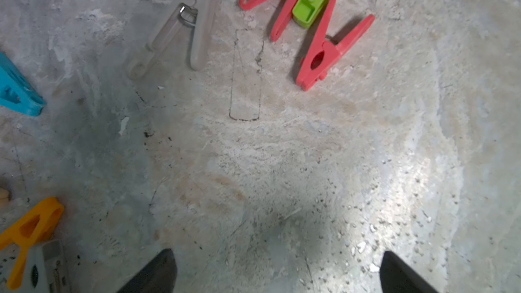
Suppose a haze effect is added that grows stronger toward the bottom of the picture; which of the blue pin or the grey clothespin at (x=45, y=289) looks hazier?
The grey clothespin.

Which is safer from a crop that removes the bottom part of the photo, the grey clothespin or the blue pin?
The blue pin.

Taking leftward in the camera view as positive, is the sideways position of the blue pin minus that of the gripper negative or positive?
Positive.

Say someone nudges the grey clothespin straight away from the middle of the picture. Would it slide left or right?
Left.

